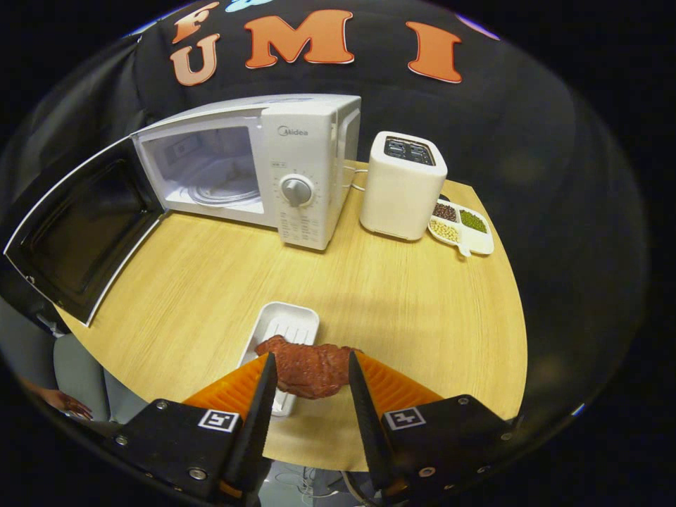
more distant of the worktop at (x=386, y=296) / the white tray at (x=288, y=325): The worktop.
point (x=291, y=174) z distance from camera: 10.1 in.
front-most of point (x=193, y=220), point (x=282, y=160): Point (x=282, y=160).
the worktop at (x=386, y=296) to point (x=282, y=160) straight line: 10.2 in.
